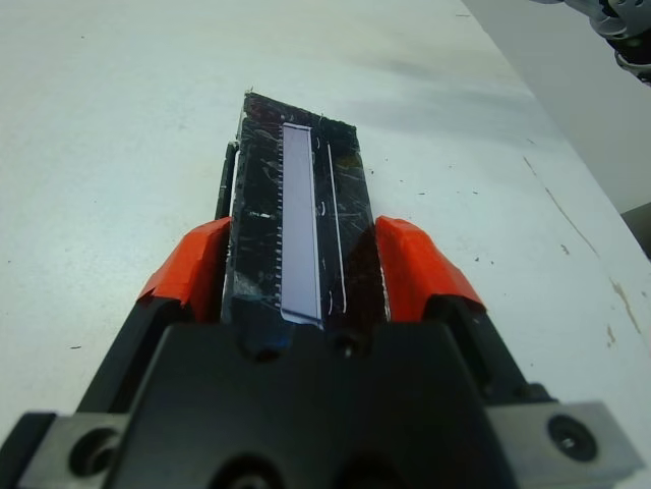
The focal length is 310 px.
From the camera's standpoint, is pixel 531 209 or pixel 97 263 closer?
pixel 97 263

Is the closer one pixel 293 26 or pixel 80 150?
pixel 80 150

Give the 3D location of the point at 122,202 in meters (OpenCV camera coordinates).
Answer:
(-0.094, -0.028, 0.157)

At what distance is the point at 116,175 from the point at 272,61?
0.165 meters

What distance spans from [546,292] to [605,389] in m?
0.052

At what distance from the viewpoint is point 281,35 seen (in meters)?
0.282

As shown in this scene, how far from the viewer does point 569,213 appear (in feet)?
0.671

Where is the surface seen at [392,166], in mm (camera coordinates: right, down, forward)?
(58, -60, 204)

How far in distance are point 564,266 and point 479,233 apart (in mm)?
52

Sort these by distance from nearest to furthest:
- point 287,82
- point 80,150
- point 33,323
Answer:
1. point 33,323
2. point 80,150
3. point 287,82

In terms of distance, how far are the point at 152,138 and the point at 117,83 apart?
63 mm

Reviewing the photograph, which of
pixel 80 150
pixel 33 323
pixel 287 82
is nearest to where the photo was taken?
pixel 33 323

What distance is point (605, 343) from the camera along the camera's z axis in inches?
6.08

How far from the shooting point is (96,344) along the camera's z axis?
121 mm

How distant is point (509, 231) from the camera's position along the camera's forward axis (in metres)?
0.187

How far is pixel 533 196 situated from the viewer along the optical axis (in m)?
0.209

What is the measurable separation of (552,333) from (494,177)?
11.2cm

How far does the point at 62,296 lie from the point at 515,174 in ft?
0.915

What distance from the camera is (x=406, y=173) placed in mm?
203

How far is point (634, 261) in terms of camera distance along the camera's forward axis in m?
0.189

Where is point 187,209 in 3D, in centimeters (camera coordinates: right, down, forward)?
(-6.3, -2.5, 16.2)

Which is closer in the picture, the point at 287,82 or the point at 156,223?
the point at 156,223

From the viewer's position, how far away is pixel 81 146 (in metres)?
0.173
